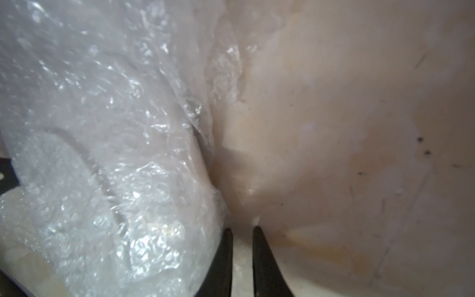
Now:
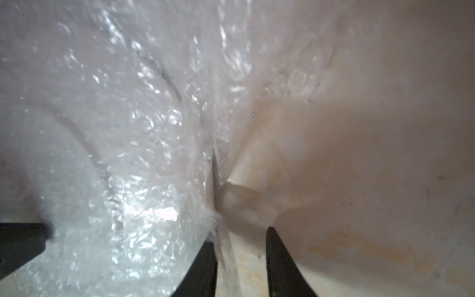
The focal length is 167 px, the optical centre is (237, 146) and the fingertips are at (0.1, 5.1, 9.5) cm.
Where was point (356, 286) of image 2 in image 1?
[301, 287]
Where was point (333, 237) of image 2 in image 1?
[273, 237]
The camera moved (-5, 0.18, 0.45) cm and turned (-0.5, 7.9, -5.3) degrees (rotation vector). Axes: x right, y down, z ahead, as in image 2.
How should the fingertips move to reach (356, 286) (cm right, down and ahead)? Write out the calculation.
Match in image 1: (301, 287)
Lens distortion: small
With the camera's turn undone = (301, 287) rotated by (0.5, -7.9, 5.3) degrees = (263, 284)
Shift in x = 263 - 356 = -93 px
Pixels from centre = 263 - 237 = 26 px
Depth = (focal length · move right - pixels from centre · move ahead) / shift = (167 · (-5) - 26 · 0.45) / (-93) = (-835 - 11.7) / (-93) = -846.7 / (-93) = 9.1 cm
Right of the camera ≈ 6.5 cm
Down from the camera ≈ 7.2 cm
Offset = (right, down, depth) - fingertips = (6.5, 7.2, 9.1) - (0.1, 5.1, 9.5) = (6.4, 2.1, -0.4) cm
Between the fingers? no
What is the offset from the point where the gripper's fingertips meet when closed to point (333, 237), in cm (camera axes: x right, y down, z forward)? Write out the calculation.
Match in image 1: (273, 237)
Lens distortion: small
With the camera's turn undone = (273, 237) rotated by (0.5, -7.9, 5.3) degrees = (241, 235)
Shift in x = 241 - 333 = -92 px
Pixels from centre = 241 - 237 = 4 px
Depth = (focal length · move right - pixels from centre · move ahead) / shift = (167 · (-5) - 4 · 0.45) / (-92) = (-835 - 1.8) / (-92) = -836.8 / (-92) = 9.1 cm
Right of the camera ≈ 5.3 cm
Down from the camera ≈ 4.6 cm
Offset = (right, down, depth) - fingertips = (5.3, 4.6, 9.1) - (0.1, 5.1, 9.5) = (5.2, -0.5, -0.4) cm
Between the fingers? no
